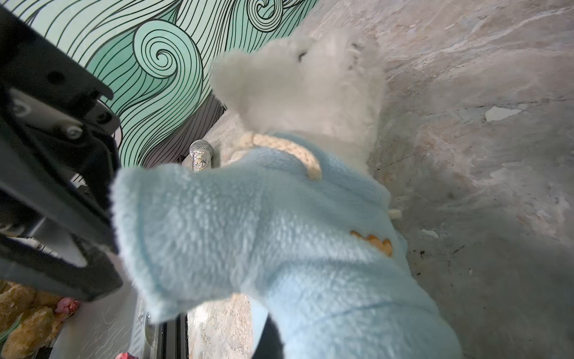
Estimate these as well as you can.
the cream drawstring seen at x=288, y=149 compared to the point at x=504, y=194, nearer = cream drawstring seen at x=288, y=149
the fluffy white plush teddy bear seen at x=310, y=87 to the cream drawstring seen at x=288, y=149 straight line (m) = 0.05
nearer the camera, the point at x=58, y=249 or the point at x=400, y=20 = point at x=58, y=249
